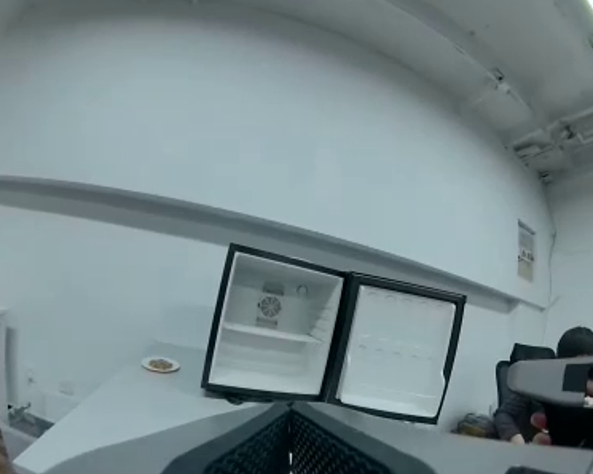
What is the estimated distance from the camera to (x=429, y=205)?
59.51 inches

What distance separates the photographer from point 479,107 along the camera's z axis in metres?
1.902

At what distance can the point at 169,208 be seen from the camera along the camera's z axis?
1.219 meters

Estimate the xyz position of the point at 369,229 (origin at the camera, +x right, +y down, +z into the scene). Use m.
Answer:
(0.404, -0.051, 1.337)

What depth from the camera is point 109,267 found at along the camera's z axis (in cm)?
106.8

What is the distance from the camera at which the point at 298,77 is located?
1.432 metres

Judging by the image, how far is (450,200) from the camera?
5.204 feet

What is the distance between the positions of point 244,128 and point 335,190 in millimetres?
585

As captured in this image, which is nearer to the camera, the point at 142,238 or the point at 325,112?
the point at 142,238

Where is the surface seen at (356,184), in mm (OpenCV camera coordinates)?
(336, -304, 1372)

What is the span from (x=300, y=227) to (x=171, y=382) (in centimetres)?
89.5

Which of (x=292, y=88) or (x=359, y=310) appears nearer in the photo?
(x=359, y=310)

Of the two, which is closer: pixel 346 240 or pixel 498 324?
pixel 346 240

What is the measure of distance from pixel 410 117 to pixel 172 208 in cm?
168.0

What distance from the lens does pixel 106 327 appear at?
0.993 m

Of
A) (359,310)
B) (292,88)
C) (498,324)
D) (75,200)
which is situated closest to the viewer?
(359,310)

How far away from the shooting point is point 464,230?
158.1 cm

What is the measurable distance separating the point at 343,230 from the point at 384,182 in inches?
17.06

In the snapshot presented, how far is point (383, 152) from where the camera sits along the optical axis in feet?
4.860

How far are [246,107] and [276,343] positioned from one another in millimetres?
1226

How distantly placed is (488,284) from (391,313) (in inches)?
58.10

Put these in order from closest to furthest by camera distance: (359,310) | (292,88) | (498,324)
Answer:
(359,310) → (292,88) → (498,324)

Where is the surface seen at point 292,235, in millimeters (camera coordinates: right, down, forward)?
(-22, -10, 1326)
